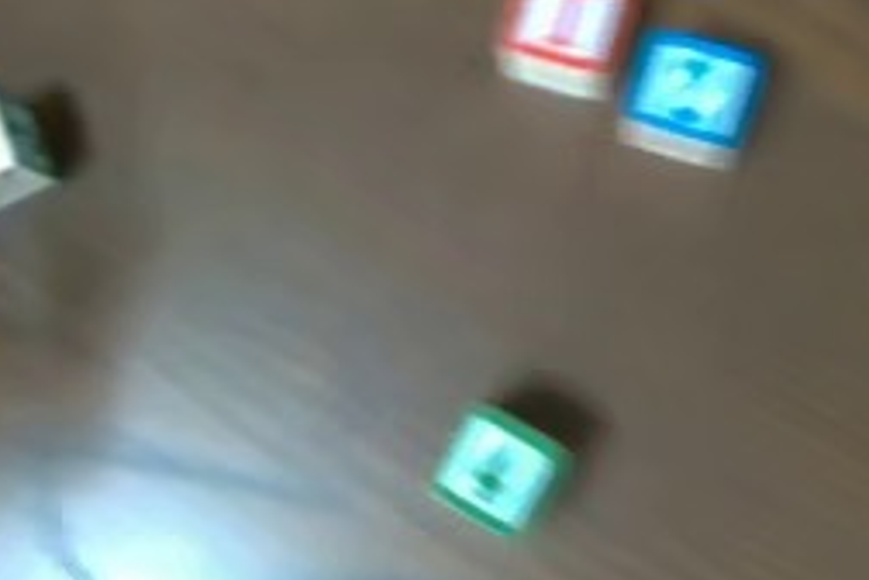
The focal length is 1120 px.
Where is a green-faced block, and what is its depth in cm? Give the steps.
Position in the image: (498, 474)
Endpoints: (451, 442), (546, 499)
Span in the image = sqrt((546 - 451)^2 + (499 - 442)^2) = 111 px
Actual span ≈ 3.1 cm
Depth = focal length * actual span / span in the image = 1120 * 3.1 / 111 = 31.3 cm
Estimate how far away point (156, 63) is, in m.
0.377
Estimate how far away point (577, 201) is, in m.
0.358
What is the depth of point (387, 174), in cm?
36.5
